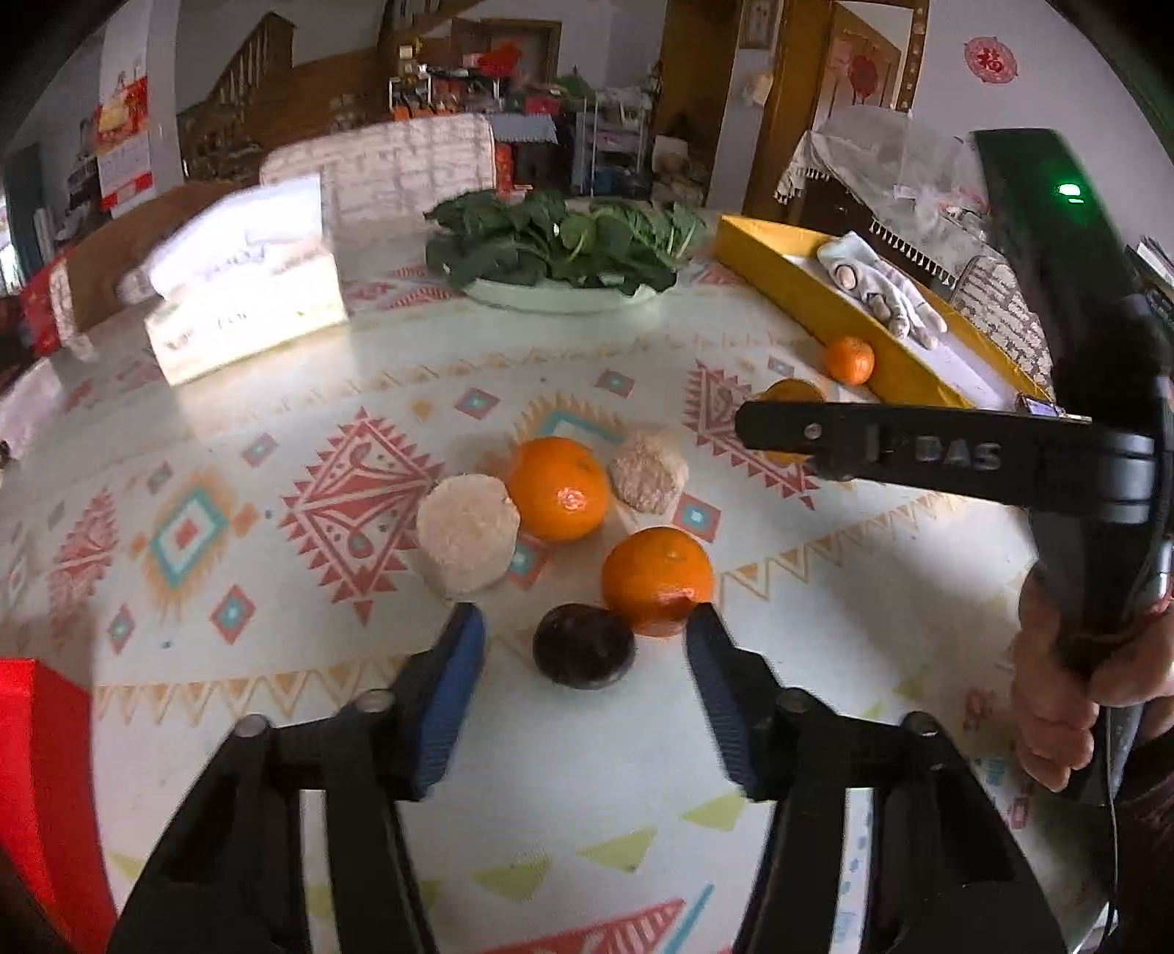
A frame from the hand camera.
Width of the orange at (560, 492) please.
[A] 67 mm
[B] 31 mm
Answer: B
